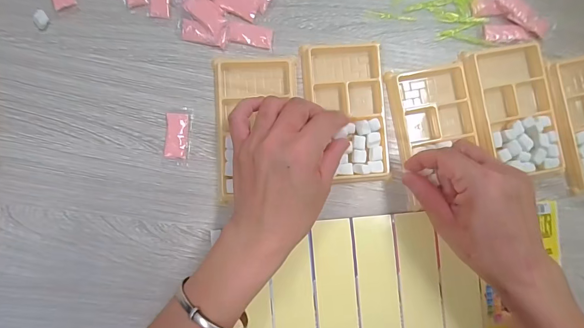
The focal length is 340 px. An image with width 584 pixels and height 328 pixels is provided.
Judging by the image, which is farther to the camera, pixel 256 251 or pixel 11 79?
pixel 11 79

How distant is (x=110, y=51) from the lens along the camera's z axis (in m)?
0.33

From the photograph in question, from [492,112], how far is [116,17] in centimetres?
38.6

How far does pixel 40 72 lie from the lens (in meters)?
0.32

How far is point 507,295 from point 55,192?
386 millimetres

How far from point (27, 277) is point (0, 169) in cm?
10.1

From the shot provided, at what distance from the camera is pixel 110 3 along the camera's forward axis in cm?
33.0

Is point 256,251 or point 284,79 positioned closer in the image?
point 256,251

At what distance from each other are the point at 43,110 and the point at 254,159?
0.22m

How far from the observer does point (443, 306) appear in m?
0.32

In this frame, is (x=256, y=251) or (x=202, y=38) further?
(x=202, y=38)

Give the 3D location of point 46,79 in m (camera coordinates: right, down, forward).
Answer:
(-0.231, -0.080, 0.321)

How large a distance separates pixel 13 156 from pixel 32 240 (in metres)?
0.08

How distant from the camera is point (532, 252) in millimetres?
243

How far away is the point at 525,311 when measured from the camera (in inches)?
9.55

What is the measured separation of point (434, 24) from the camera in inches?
13.34

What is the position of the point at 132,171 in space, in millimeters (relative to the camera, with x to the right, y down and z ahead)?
(-148, 8, 315)

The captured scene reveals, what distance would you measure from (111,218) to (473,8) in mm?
407

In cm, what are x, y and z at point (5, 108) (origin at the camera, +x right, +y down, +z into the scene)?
(-26.7, -5.2, 31.7)

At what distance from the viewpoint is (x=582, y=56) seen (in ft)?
1.14

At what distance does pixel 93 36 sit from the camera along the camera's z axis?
328mm
